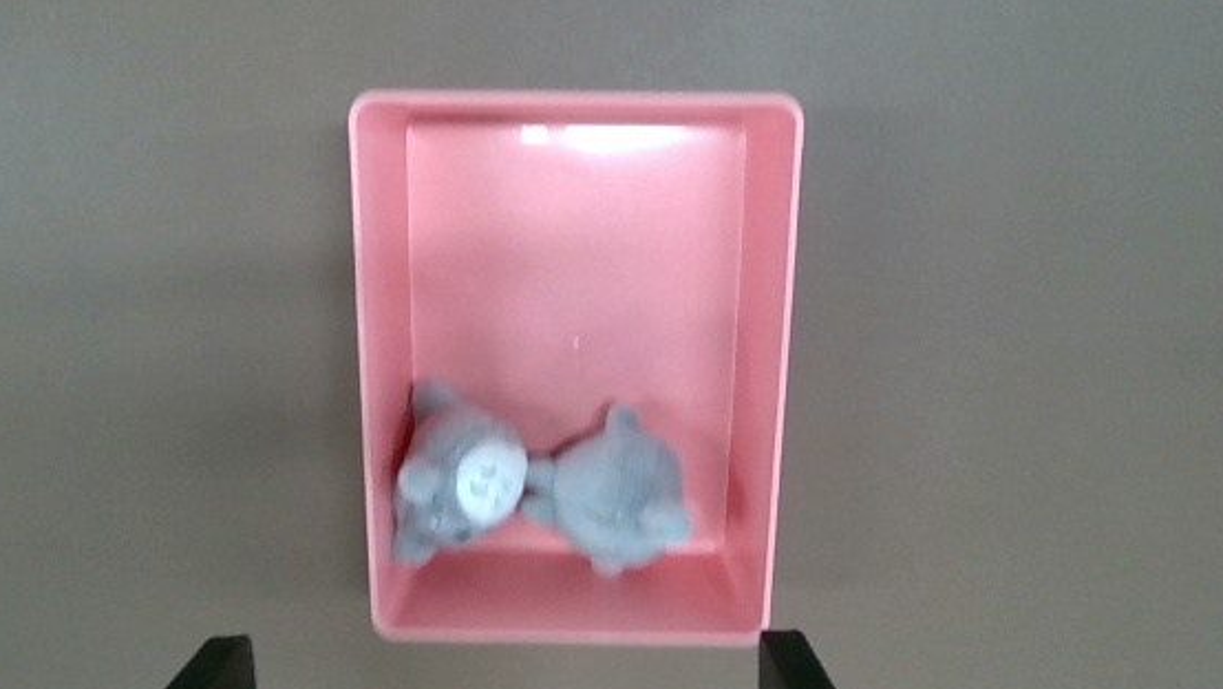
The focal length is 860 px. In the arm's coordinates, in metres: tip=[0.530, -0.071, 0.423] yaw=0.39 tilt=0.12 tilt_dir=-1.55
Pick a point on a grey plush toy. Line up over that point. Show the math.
Grey plush toy: at (610, 493)
Going straight down, the gripper lands at: (568, 284)
Error right in the picture ≈ 0.027 m
Error up in the picture ≈ -0.123 m
Picture right, in the arm's axes = (cos(yaw), sin(yaw)) = (cos(0.39), sin(0.39)) = (0.925, 0.380)
Picture up, in the arm's axes = (-sin(yaw), cos(yaw)) = (-0.380, 0.925)
Move = error right × picture right + error up × picture up = 0.027 × (0.925, 0.380) + (-0.123) × (-0.380, 0.925) = (0.072, -0.104) m
Goal = tip + move = (0.530, -0.071) + (0.072, -0.104) = (0.602, -0.175) m
Length of the move = √(0.072² + (-0.104)²) = 0.126 m
Lined up already (within 0.02 m)? 0.126 ≥ 0.02, so no
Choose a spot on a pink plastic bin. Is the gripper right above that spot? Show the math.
Pink plastic bin: at (570, 255)
Going straight down, the gripper lands at: (568, 284)
Error right in the picture ≈ 0.002 m
Error up in the picture ≈ 0.020 m
Picture right, in the arm's axes = (cos(yaw), sin(yaw)) = (cos(0.39), sin(0.39)) = (0.925, 0.380)
Picture up, in the arm's axes = (-sin(yaw), cos(yaw)) = (-0.380, 0.925)
Move = error right × picture right + error up × picture up = 0.002 × (0.925, 0.380) + 0.020 × (-0.380, 0.925) = (-0.006, 0.019) m
Goal = tip + move = (0.530, -0.071) + (-0.006, 0.019) = (0.524, -0.052) m
Length of the move = √((-0.006)² + 0.019²) = 0.01992 m
Lined up (within 0.02 m)? 0.01992 < 0.02, so yes
